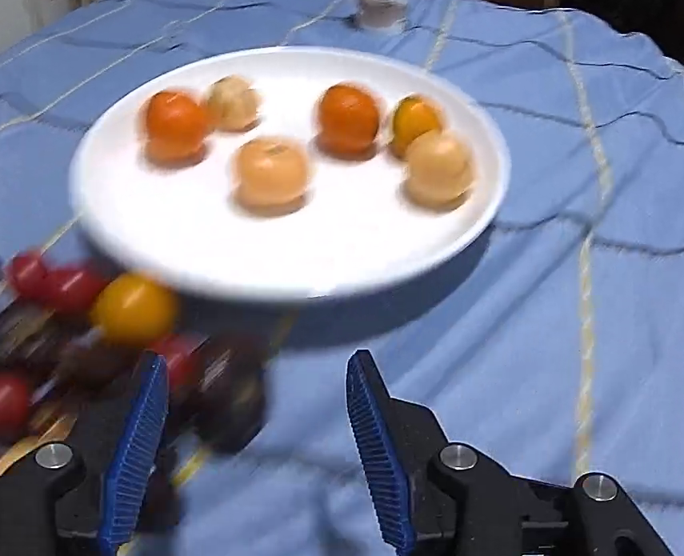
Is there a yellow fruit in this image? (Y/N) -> Y
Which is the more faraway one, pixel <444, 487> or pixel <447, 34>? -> pixel <447, 34>
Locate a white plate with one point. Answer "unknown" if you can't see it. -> <174, 213>
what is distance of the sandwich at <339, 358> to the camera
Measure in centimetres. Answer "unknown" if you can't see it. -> unknown
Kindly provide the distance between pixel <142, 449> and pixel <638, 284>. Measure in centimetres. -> 26.6cm
